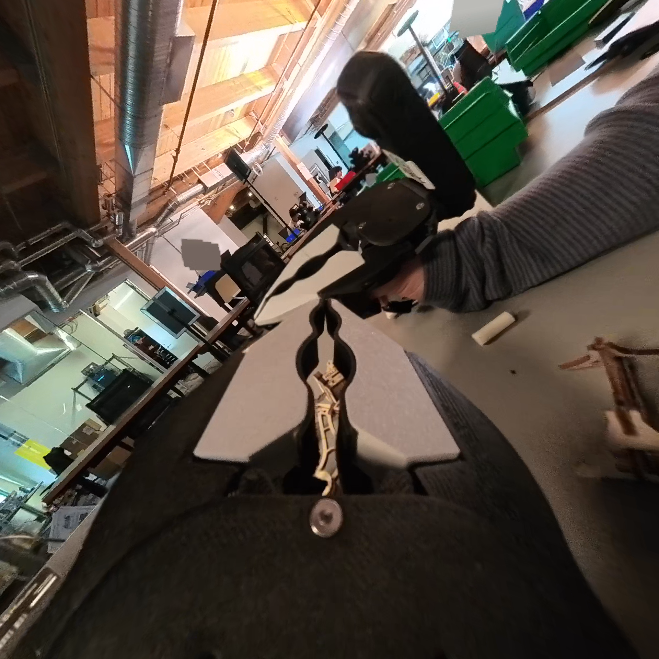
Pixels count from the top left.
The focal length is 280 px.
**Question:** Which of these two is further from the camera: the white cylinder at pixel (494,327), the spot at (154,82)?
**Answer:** The spot at (154,82)

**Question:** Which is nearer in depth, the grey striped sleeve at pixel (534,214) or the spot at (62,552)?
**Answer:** The grey striped sleeve at pixel (534,214)

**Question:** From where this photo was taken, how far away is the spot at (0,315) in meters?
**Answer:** 3.50 m

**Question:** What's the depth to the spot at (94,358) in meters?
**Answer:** 5.00 m

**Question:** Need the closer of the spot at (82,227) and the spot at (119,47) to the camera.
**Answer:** The spot at (119,47)

